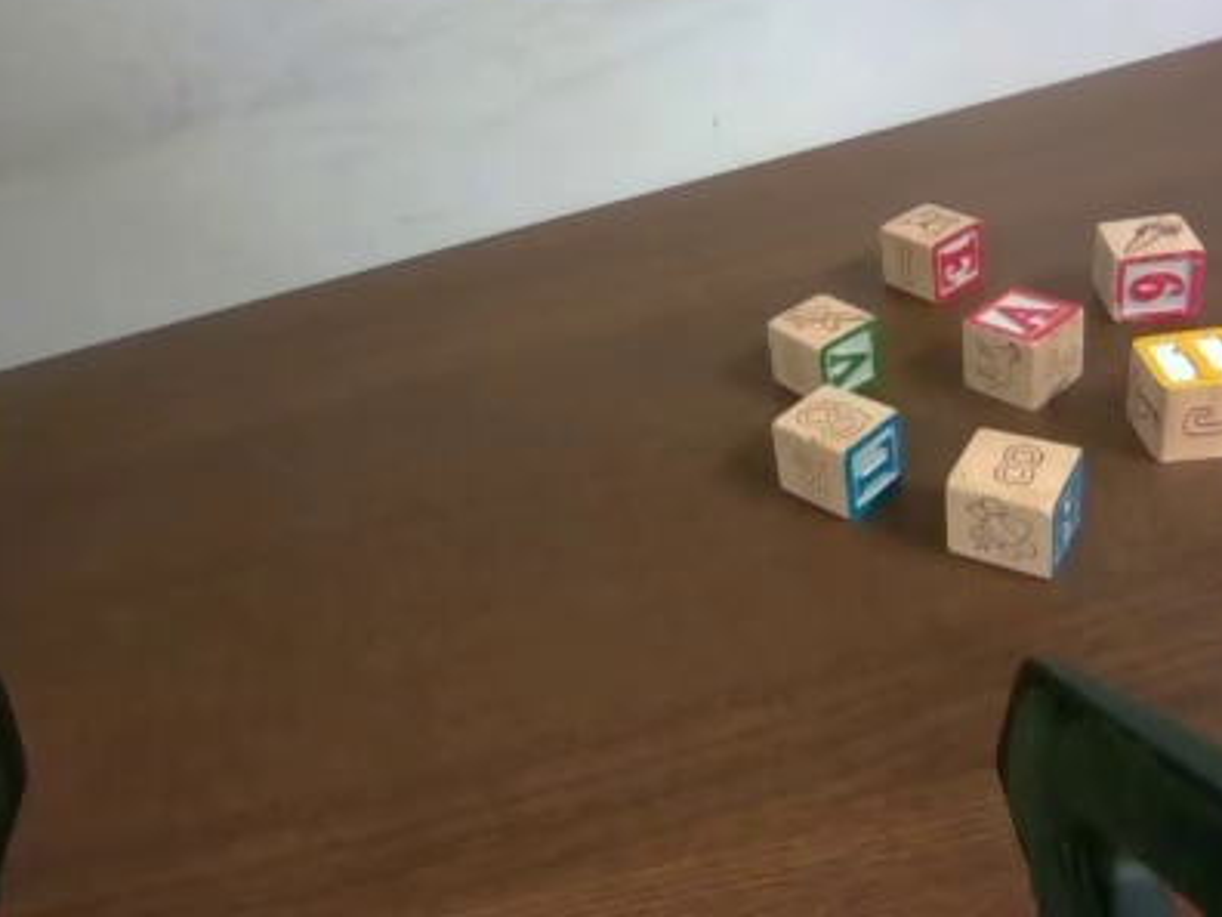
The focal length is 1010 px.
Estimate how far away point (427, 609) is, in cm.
35.8
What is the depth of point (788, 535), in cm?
34.4
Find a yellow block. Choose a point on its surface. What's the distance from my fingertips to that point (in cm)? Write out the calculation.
Where the fingertips would meet: at (507, 720), depth ≈ 9.5 cm
Yellow block: at (1195, 393), depth ≈ 31.2 cm
Forward = object depth - fingertip depth = 31.2 - 9.5 = 21.7 cm
Right of the fingertips ≈ 21.4 cm
Down from the fingertips ≈ -2.5 cm
Distance = sqrt(forward^2 + right^2 + down^2) = sqrt(21.7^2 + 21.4^2 + (-2.5)^2) = 30.6 cm
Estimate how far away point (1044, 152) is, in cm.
53.6
